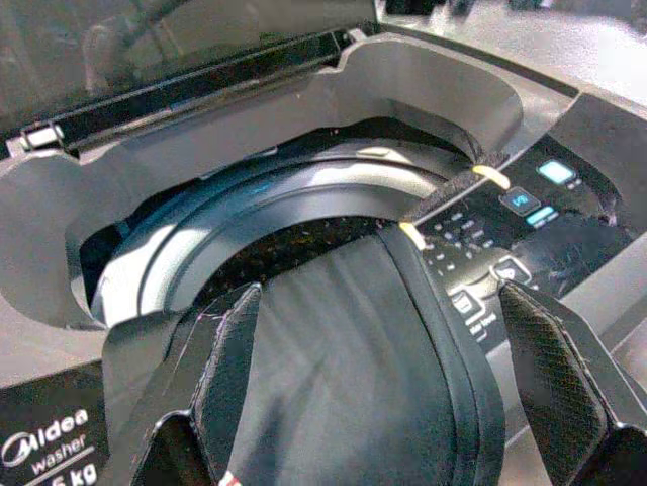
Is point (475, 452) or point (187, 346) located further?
point (475, 452)

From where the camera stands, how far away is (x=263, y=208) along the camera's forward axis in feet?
1.801

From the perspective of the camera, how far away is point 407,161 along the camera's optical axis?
1.666 ft

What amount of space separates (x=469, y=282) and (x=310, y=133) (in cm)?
35.9

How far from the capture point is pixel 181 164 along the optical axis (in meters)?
0.432

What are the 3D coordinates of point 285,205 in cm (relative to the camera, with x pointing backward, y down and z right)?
(-56.0, -4.5, -5.4)

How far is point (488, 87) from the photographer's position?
0.376 m

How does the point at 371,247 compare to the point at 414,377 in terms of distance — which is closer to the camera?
the point at 414,377

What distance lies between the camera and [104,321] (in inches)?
14.17

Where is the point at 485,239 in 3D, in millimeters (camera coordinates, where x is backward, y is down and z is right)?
(-222, 1, 88)

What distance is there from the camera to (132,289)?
0.405m

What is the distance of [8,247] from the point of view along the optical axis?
27.3cm

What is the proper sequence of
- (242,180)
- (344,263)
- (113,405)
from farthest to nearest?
(242,180) → (344,263) → (113,405)

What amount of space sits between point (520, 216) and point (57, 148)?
0.388 metres

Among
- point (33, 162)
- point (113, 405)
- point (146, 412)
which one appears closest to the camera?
point (146, 412)

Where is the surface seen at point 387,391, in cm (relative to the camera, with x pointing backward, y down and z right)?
(-17.5, 6.6, 2.7)

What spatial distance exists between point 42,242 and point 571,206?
14.55 inches

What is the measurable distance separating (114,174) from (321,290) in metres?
0.289

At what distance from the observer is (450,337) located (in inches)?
7.32

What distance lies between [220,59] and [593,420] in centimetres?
45.2

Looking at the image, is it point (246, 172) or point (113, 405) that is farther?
point (246, 172)

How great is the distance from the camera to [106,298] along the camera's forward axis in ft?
1.267

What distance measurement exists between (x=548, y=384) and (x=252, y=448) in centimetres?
11.9
